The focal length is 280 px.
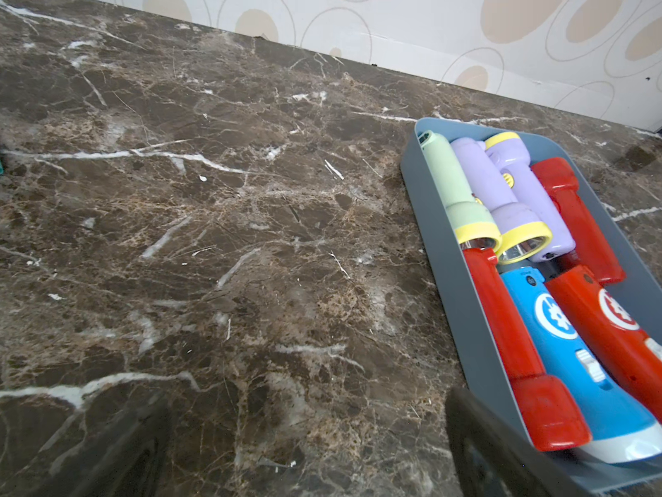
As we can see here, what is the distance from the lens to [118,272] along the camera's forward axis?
169 mm

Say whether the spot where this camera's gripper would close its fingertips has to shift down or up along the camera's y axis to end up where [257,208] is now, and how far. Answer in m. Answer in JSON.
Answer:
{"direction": "up", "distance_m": 0.080}

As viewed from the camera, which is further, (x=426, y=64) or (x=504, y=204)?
(x=426, y=64)

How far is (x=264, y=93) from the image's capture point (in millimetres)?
291

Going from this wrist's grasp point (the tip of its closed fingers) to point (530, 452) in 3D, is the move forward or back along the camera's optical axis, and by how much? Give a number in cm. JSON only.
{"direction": "back", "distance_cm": 2.4}

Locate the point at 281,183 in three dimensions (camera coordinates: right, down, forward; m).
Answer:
(-0.044, -0.053, 0.242)

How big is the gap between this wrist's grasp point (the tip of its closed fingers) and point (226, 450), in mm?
88

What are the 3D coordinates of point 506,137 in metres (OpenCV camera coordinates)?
(0.174, -0.104, 0.294)

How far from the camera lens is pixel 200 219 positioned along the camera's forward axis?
0.667 feet

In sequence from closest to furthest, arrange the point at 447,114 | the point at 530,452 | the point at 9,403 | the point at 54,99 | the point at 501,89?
1. the point at 530,452
2. the point at 9,403
3. the point at 54,99
4. the point at 447,114
5. the point at 501,89

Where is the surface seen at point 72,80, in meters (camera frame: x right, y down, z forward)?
(-0.230, -0.139, 0.228)

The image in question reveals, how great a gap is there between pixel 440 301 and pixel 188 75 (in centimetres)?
31.3

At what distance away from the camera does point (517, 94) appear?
19.42 inches

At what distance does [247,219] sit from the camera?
21.5 cm

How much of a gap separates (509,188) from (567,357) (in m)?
0.14

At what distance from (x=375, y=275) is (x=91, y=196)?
0.22 m

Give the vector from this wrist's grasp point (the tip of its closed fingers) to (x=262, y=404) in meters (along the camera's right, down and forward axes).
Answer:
(-0.033, 0.036, 0.066)

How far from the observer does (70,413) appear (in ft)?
0.43

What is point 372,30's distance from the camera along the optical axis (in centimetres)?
39.0

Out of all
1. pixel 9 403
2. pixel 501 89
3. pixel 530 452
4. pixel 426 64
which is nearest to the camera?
pixel 530 452

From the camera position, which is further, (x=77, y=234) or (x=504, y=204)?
(x=504, y=204)

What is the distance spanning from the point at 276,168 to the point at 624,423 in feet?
0.92

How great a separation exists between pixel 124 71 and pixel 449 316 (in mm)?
355

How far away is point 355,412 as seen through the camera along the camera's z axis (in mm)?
175

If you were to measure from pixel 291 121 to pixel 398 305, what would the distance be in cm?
19.7

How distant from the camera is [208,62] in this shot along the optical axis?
29.0cm

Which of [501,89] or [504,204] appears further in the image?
[501,89]
